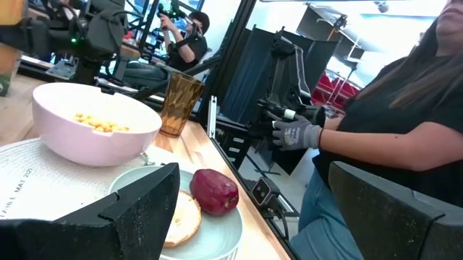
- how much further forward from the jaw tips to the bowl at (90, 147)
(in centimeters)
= 19.0
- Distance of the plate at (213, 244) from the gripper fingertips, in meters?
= 0.252
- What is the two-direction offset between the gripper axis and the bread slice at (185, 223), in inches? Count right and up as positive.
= [-2.9, -6.2]
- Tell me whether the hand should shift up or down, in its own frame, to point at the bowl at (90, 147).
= down
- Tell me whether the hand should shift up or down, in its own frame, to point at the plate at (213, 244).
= down
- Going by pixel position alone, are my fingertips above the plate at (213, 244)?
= yes
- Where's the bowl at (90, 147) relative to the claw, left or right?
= left
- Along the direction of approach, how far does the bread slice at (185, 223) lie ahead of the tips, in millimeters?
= 148
